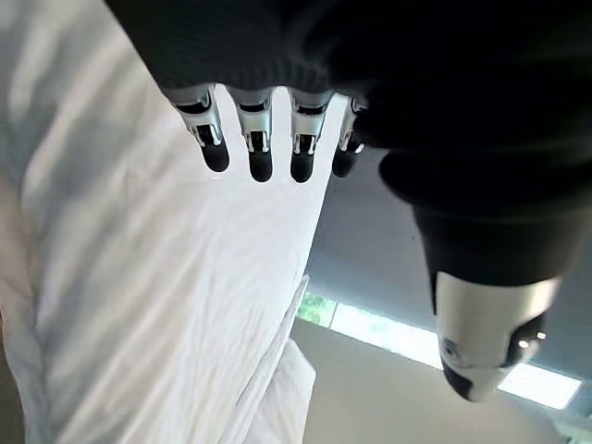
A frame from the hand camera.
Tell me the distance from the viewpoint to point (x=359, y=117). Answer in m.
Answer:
0.064 meters
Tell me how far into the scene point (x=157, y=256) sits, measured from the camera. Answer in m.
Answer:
0.252 meters
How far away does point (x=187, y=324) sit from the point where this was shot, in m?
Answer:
0.305 meters
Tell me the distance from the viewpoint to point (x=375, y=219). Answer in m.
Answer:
1.454 meters
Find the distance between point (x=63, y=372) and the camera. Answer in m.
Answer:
0.248 meters
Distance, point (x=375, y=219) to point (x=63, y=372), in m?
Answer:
1.350 meters
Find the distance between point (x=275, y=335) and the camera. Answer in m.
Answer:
0.887 meters
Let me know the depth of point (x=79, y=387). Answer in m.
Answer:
0.257 meters
